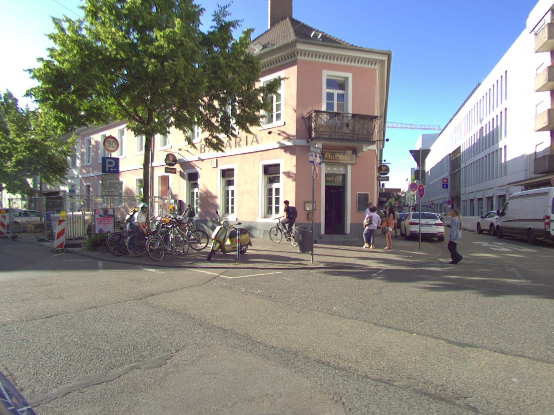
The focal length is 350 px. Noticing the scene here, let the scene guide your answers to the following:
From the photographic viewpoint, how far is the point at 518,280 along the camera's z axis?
25.5ft

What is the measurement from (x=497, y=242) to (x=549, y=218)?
3.01 m

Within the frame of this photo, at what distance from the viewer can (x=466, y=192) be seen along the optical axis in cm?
4755

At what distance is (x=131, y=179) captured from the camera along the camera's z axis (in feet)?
78.9

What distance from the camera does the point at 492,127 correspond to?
36.8 meters

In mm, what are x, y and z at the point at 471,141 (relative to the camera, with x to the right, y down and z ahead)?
(25116, -8265, 45173)

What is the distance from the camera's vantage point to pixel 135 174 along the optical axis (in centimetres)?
2388

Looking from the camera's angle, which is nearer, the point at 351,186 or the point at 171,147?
the point at 351,186

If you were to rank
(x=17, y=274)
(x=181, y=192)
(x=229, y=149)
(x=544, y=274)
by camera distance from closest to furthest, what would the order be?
1. (x=17, y=274)
2. (x=544, y=274)
3. (x=229, y=149)
4. (x=181, y=192)

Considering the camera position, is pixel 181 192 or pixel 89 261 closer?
pixel 89 261

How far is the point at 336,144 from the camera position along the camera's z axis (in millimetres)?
14944

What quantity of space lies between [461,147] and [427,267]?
4842 cm

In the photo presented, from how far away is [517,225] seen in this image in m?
18.1

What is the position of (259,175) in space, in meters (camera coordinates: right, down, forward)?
(-0.85, -1.46, 16.25)

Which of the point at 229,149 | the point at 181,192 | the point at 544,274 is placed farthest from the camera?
the point at 181,192

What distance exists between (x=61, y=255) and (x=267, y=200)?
8616 mm

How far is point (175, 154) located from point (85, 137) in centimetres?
1418

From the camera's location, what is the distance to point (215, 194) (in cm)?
1828

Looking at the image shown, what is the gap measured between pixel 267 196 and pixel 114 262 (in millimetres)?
7894

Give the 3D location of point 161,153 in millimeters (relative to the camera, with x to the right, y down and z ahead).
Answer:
(-7360, -3323, 21792)

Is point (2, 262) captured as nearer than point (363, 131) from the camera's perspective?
Yes

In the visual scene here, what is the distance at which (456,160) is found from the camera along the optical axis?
176ft

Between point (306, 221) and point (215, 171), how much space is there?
6166 millimetres
